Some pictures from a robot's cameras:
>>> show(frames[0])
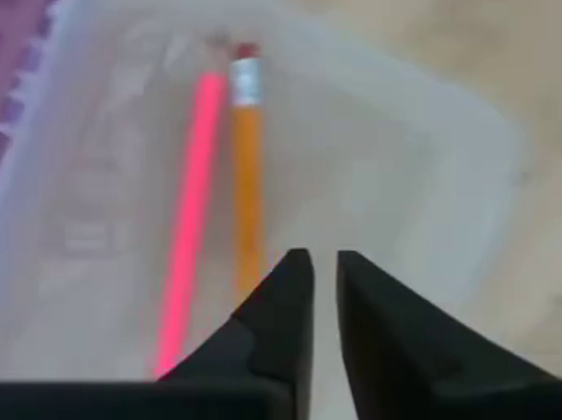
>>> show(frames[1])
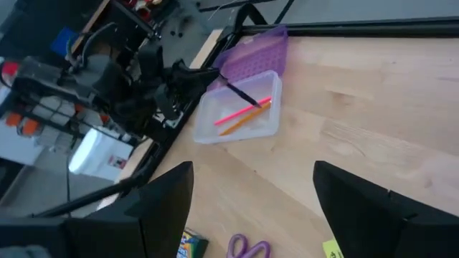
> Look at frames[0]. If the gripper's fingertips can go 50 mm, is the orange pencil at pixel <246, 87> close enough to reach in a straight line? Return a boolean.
false
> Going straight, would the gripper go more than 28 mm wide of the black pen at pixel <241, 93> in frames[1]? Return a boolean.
true
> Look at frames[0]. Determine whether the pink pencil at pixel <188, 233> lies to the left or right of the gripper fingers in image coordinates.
left
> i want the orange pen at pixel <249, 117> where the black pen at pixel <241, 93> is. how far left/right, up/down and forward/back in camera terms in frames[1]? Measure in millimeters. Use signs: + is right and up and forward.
(-18, 48, -9)
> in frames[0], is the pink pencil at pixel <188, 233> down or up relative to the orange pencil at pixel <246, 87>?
down
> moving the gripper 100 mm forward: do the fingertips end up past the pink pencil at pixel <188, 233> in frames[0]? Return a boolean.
true
